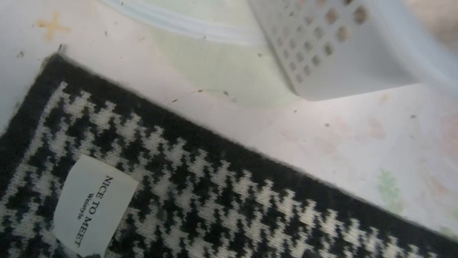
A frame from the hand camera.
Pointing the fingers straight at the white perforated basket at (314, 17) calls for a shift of 5.8 centimetres right and 8.9 centimetres up.
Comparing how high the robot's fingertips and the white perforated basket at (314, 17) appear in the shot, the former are lower.
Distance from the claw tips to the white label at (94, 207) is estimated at 8.3 centimetres.
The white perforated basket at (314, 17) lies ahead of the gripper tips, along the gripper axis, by 6.1 centimetres.
